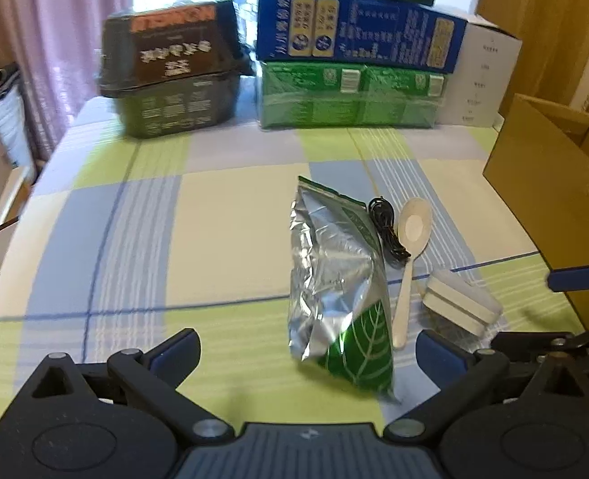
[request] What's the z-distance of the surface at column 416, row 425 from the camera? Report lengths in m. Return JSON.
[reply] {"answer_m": 0.058}
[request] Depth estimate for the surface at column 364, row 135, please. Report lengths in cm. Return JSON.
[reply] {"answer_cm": 43.8}
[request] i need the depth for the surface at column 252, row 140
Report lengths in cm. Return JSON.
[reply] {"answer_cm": 41.1}
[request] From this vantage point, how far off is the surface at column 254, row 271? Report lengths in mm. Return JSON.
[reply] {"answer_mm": 281}
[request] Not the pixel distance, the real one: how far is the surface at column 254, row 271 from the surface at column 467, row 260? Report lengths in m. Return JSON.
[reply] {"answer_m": 0.206}
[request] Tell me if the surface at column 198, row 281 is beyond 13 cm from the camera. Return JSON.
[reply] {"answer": true}
